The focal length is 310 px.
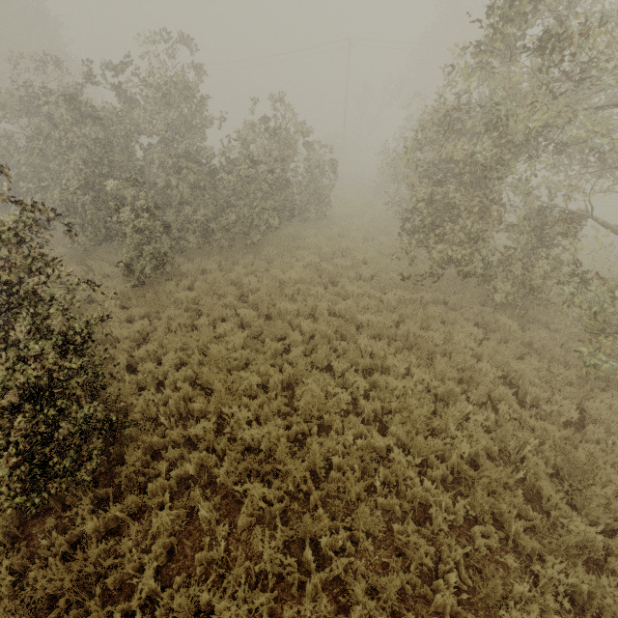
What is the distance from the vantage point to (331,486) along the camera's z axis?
15.3 ft

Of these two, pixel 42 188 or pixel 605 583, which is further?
pixel 42 188

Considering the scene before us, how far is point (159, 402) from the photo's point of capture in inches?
243

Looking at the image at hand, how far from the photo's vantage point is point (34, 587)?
3893 millimetres

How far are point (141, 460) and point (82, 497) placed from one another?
0.89 metres

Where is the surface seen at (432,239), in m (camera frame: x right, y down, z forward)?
(3.55, -1.99, 8.90)

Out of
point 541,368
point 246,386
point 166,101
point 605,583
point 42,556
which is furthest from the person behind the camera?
point 166,101

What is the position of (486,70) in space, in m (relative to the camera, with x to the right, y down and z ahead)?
(3.48, -4.69, 6.06)

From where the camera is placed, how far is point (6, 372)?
290cm

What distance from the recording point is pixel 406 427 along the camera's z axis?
18.2 ft

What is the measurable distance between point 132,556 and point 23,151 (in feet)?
55.4

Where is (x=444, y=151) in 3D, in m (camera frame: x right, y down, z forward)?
(3.32, -3.87, 7.57)

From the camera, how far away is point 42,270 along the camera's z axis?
17.0 feet

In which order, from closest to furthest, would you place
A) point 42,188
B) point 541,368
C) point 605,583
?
1. point 605,583
2. point 541,368
3. point 42,188

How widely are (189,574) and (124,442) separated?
231 cm

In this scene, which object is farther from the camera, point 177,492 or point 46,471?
point 177,492

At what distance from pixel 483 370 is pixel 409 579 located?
4.25 metres

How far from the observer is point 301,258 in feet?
41.5

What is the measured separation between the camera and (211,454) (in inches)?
217

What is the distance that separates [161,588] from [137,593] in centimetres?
29

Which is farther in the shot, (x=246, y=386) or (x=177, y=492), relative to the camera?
(x=246, y=386)

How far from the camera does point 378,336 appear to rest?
27.6 ft
